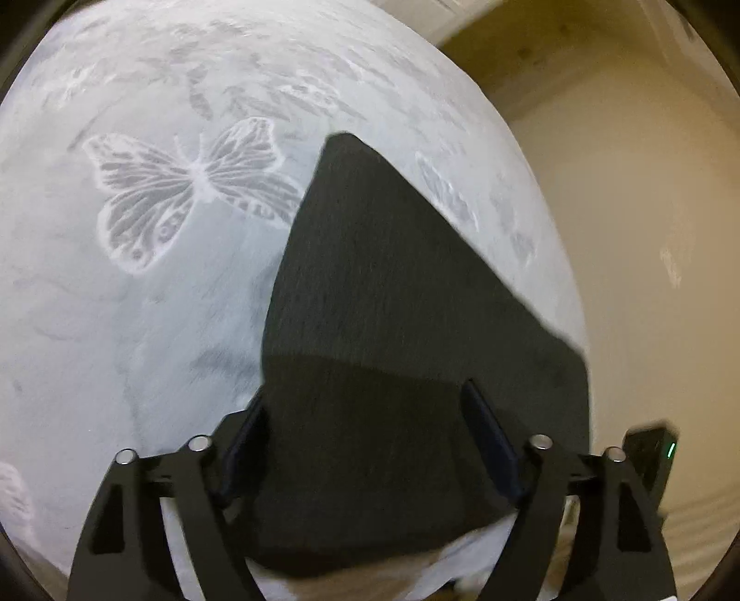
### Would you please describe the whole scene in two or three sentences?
A dark piece of folded cloth lies on pale grey-blue fabric printed with white butterflies and leaf-like shapes. Two black gripper fingers reach in from the bottom of the view, on either side of the cloth. A plain beige area is visible to the right, beyond the edge of the fabric.

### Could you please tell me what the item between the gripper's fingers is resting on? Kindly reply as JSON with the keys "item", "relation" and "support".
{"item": "dark folded cloth", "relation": "on", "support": "pale fabric with a butterfly print"}

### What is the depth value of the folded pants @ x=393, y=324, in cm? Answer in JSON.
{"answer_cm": 15.3}

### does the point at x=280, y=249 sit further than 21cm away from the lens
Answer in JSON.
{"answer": false}

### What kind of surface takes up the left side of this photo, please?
Pale, patterned bedding-like fabric

